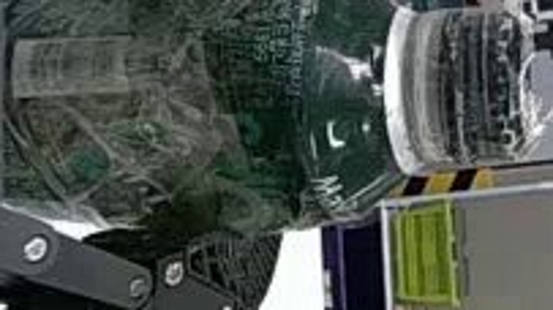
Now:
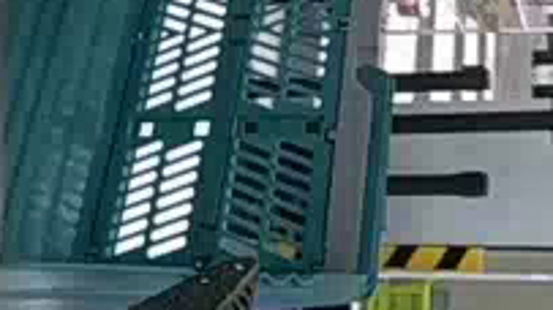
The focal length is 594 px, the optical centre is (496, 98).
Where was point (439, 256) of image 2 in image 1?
[451, 180]
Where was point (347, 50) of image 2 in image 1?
out of view
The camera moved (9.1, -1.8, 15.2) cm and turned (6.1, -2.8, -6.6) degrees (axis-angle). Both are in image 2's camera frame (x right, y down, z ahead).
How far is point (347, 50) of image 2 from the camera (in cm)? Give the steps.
Same point in image 1: out of view, so can't triangulate
Depth ≈ 48.5 cm
